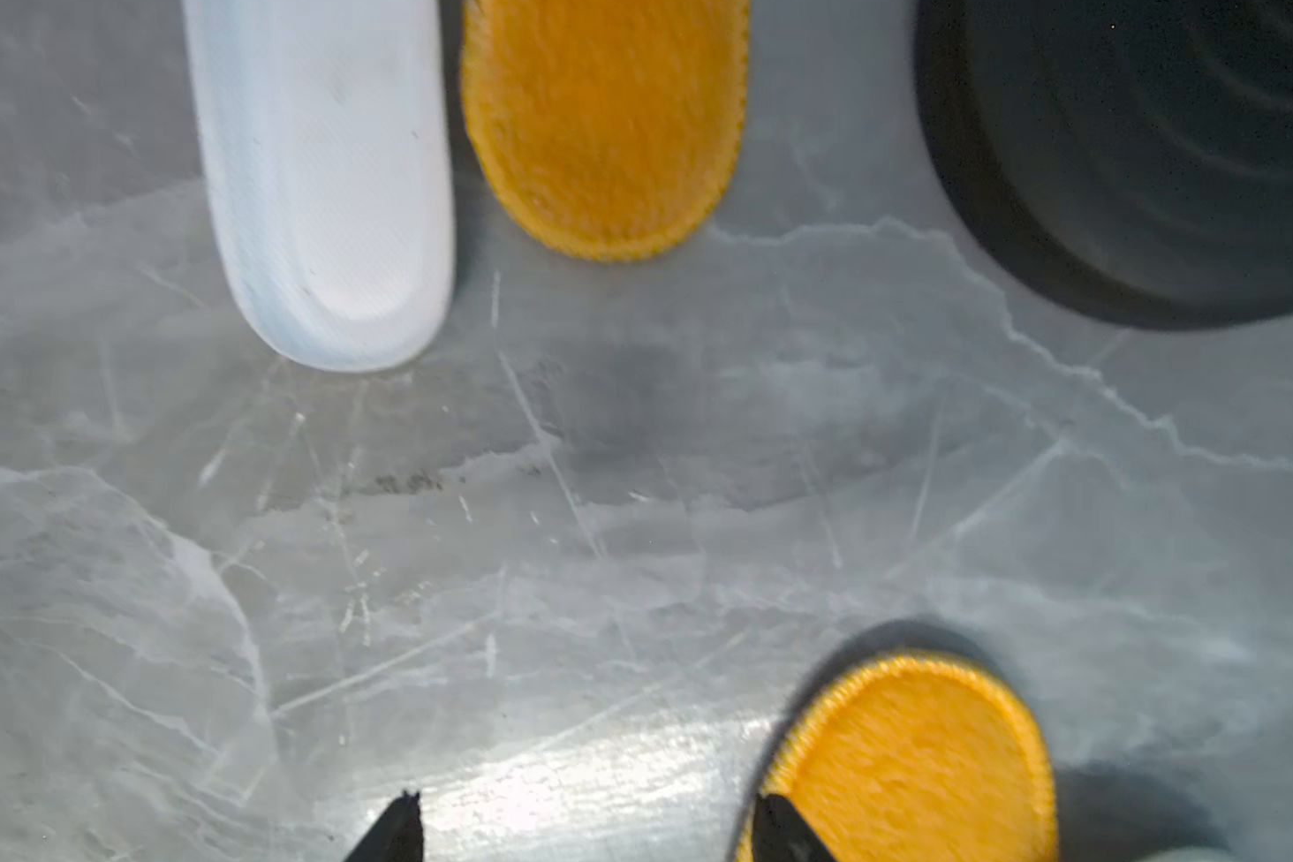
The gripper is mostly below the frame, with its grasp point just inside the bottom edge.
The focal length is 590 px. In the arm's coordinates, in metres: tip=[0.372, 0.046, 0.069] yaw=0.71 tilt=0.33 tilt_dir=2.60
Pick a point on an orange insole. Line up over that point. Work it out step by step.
Orange insole: pixel (603, 64)
Going straight down, the gripper lands at: (617, 662)
Offset right in the picture ≈ -0.003 m
Offset up in the picture ≈ 0.130 m
Picture right, in the arm's axes = (cos(yaw), sin(yaw)) = (cos(0.71), sin(0.71)) = (0.758, 0.652)
Picture up, in the arm's axes = (-sin(yaw), cos(yaw)) = (-0.652, 0.758)
Move = offset right * picture right + offset up * picture up = -0.003 * (0.758, 0.652) + 0.130 * (-0.652, 0.758) = (-0.087, 0.097) m
Target = tip + move = (0.372, 0.046) + (-0.087, 0.097) = (0.285, 0.143) m
Length of the move = sqrt((-0.087)^2 + 0.097^2) = 0.130 m
Lined up before moving (within 0.02 m)? 0.130 >= 0.02, so no
